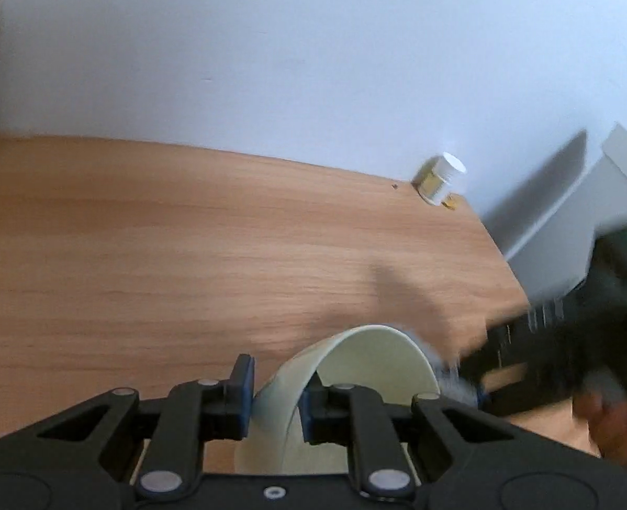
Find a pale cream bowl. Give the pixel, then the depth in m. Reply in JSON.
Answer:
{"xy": [373, 374], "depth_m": 0.167}

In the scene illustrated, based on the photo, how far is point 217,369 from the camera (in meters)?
0.238

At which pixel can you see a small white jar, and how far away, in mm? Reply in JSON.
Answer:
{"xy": [441, 177], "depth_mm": 500}

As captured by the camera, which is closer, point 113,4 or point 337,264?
point 113,4

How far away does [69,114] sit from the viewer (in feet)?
0.970

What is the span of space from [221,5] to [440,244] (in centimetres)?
36.3

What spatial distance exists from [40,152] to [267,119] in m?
0.231

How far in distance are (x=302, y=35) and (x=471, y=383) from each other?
31.8cm

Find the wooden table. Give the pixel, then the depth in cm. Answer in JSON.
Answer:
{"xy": [171, 257], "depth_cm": 27.9}

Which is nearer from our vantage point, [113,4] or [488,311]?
[113,4]

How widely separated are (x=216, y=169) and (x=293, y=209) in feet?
0.284

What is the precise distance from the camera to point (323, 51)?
1.117ft

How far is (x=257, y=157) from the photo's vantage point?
41.4cm

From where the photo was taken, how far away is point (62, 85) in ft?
0.888

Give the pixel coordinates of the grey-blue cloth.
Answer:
(449, 374)

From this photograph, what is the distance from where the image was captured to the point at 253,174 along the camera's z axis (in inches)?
15.45

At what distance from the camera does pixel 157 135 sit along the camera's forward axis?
0.355m

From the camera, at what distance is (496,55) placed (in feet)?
1.283

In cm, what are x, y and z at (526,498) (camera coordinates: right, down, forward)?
(3.8, 4.1, 5.0)

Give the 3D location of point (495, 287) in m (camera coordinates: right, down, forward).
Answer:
(0.239, 0.040, 0.466)

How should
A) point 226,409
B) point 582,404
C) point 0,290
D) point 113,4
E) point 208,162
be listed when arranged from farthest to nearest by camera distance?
point 208,162 > point 113,4 > point 0,290 > point 582,404 > point 226,409
